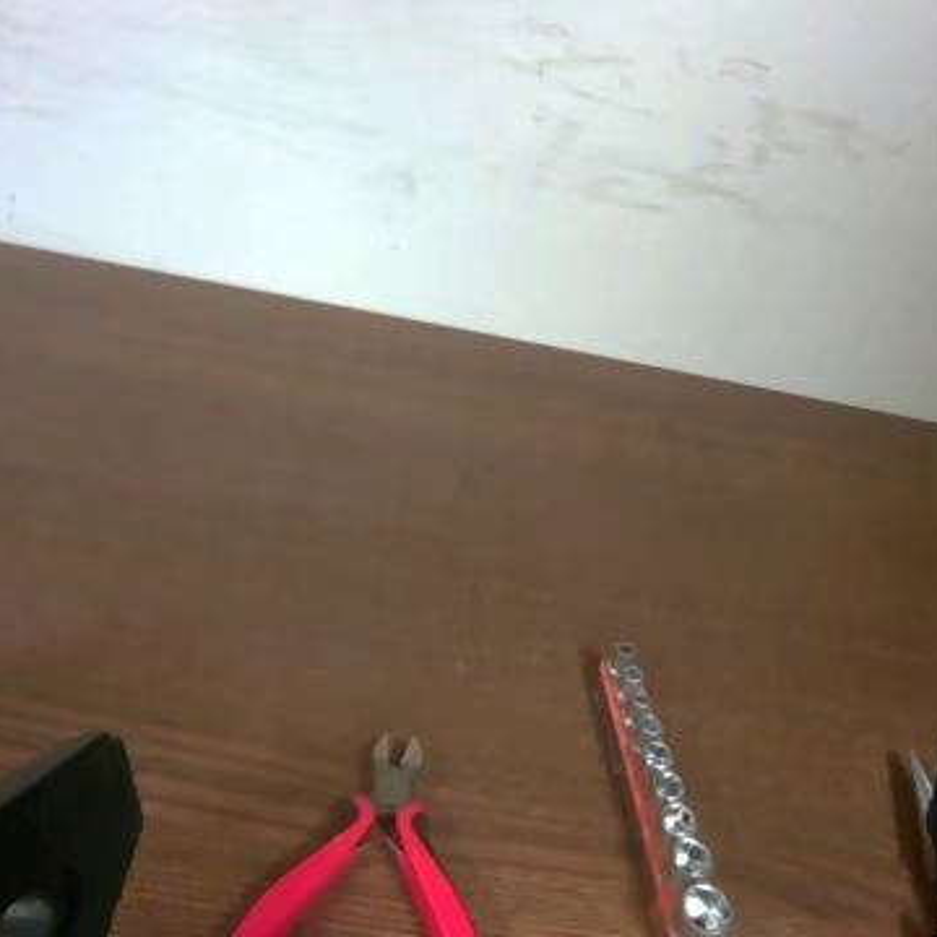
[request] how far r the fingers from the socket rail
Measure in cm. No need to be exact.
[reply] 21 centimeters
